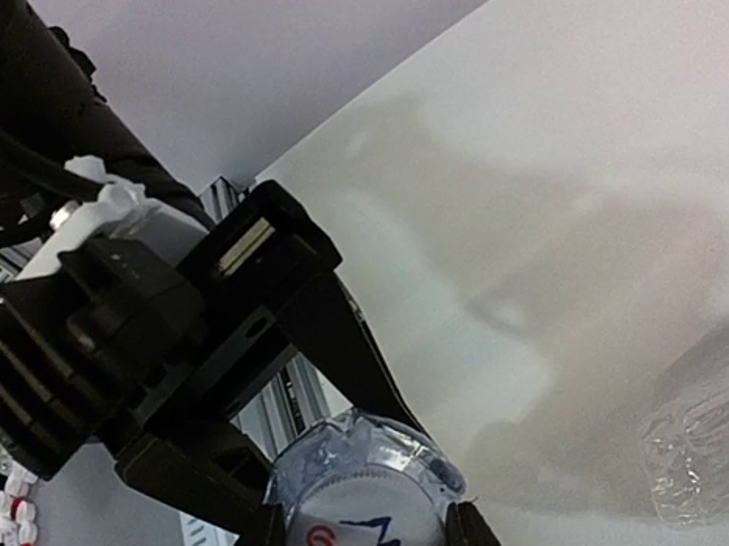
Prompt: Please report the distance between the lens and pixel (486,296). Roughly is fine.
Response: about 37 centimetres

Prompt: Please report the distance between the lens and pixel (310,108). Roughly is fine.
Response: about 68 centimetres

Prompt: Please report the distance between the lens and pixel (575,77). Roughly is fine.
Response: about 44 centimetres

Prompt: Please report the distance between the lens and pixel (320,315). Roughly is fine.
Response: about 14 centimetres

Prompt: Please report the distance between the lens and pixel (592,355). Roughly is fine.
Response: about 31 centimetres

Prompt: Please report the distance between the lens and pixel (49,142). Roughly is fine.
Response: about 14 centimetres

